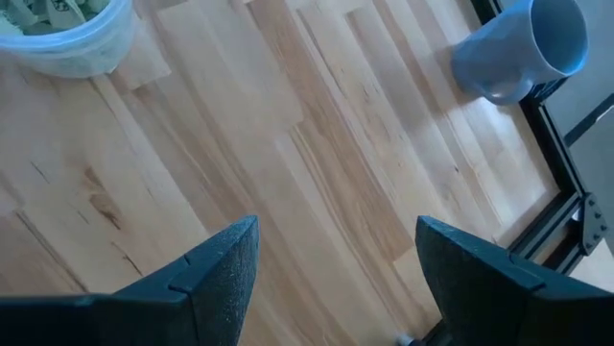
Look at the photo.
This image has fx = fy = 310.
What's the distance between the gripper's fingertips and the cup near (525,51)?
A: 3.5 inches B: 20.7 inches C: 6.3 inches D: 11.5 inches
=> D
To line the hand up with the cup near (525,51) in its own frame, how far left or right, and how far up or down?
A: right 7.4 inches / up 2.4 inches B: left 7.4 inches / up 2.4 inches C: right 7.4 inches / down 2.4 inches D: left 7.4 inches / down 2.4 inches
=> A
